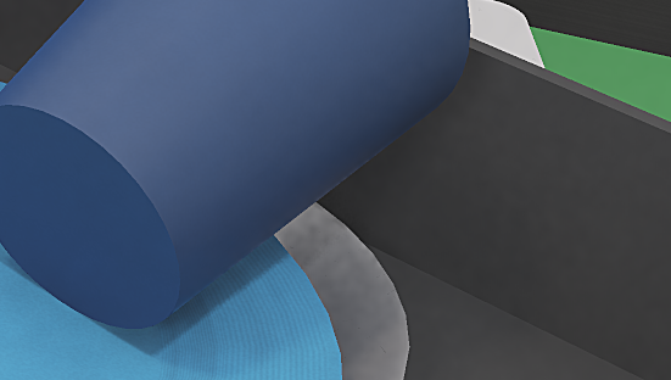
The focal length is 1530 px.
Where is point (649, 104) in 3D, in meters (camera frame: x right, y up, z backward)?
(0.128, 0.035, -0.629)

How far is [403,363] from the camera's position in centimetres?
37.6

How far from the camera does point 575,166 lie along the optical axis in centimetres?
42.6

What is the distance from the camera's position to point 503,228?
1.454 ft

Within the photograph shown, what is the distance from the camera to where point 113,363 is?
344 mm

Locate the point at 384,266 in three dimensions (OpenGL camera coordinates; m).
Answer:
(0.015, -0.023, -0.458)

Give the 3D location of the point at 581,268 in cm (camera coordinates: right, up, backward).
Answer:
(7.0, -2.2, -43.5)

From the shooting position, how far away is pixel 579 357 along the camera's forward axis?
43.9cm

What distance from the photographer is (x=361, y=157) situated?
370mm

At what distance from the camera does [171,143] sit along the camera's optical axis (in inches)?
12.54

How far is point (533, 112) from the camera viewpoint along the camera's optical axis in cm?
42.7

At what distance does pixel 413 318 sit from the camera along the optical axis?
437mm
